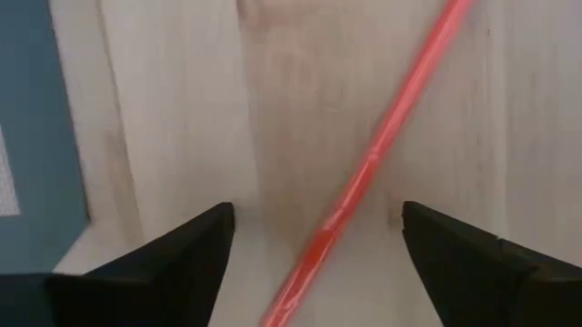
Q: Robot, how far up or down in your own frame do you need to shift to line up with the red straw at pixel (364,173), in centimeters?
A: up by 1.4 cm
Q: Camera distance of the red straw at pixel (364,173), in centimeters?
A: 11.5 cm
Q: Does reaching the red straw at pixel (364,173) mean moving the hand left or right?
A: right
